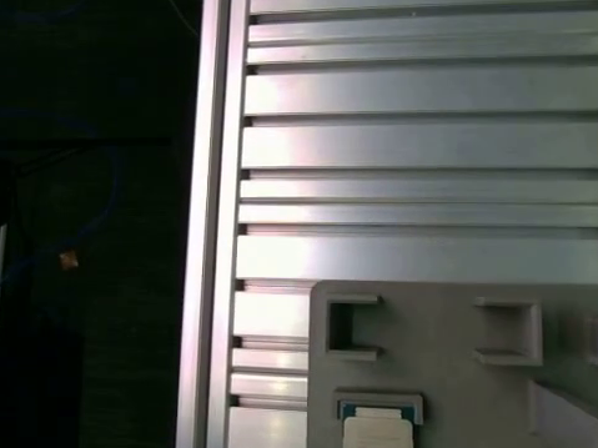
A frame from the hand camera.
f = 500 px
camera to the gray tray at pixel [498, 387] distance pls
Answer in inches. It's roughly 12.3 inches from the lens.
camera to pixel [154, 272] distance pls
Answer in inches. It's roughly 52.6 inches from the lens.
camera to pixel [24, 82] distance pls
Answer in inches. It's roughly 57.3 inches from the lens.
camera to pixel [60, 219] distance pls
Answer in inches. It's roughly 54.4 inches from the lens.
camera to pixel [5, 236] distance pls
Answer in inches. It's roughly 55.0 inches from the lens.
